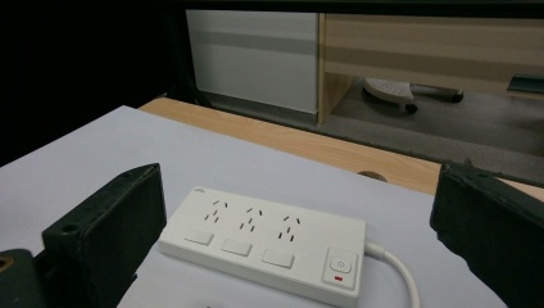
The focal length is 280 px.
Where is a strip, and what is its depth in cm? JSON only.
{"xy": [263, 243], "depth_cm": 28.0}
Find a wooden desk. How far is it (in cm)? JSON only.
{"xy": [435, 44], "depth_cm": 118.7}
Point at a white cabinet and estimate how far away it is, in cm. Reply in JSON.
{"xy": [253, 58], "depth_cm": 160.9}
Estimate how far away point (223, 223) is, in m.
0.304
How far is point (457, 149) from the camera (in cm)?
139.4
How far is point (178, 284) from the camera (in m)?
0.279
